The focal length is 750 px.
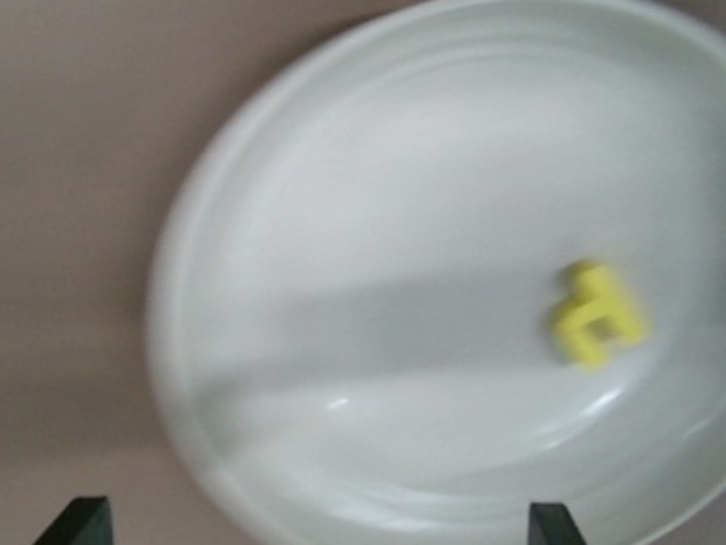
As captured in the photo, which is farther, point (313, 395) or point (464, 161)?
point (313, 395)

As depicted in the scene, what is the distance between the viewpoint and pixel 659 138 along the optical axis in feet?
0.71

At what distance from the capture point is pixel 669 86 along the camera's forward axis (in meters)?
0.20

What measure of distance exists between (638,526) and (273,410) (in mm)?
132

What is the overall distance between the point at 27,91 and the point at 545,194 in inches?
5.92

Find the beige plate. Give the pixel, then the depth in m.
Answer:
[333,364], 0.242 m

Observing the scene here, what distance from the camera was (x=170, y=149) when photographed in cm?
21.4

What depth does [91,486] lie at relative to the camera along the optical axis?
0.858ft

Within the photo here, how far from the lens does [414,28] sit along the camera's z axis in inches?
7.23

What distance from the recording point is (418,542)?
264 millimetres

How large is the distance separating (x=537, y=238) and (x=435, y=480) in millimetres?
94

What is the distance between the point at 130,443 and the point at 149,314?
0.166 ft

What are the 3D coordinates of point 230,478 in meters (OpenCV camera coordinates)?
(-0.041, 0.064, 0.235)

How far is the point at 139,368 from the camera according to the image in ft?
0.80

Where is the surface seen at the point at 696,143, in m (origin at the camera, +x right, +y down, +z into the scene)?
(0.097, -0.038, 0.215)

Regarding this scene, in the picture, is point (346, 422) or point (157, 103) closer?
point (157, 103)

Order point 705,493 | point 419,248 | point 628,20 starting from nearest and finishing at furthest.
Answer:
point 628,20 → point 419,248 → point 705,493

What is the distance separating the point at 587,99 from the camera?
8.29 inches
